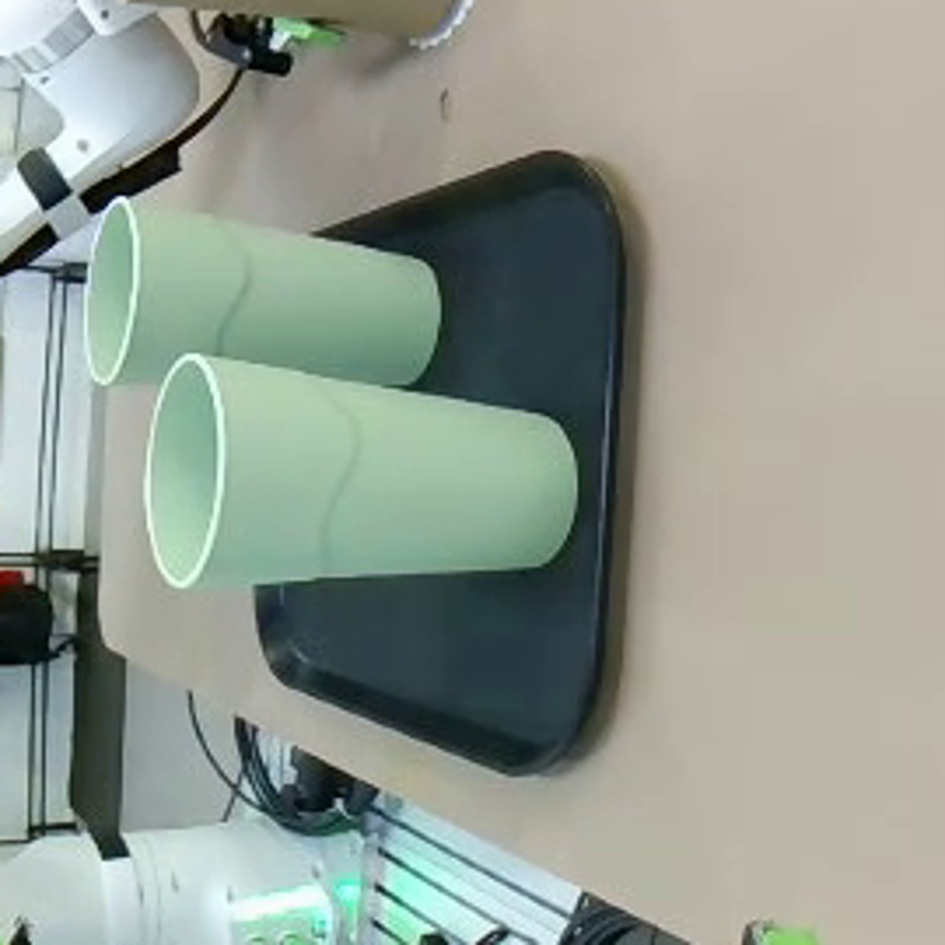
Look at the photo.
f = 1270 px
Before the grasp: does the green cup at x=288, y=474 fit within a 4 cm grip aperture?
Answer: No
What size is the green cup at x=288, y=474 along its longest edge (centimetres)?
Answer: About 17.2 cm
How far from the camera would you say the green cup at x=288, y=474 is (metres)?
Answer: About 0.441 m
